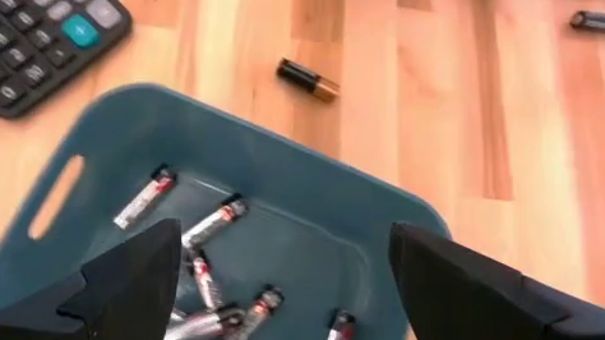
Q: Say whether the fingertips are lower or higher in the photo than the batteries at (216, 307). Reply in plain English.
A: The fingertips are higher in the photo.
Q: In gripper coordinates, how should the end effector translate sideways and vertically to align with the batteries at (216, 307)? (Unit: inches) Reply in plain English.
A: It's 1.2 inches to the left and 4.2 inches down.
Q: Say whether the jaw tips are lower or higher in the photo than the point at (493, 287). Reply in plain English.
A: In the photo, the jaw tips appear higher than the point at (493, 287).
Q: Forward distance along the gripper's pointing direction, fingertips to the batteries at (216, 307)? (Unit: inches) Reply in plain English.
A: Roughly 4.2 inches ahead of the tips.
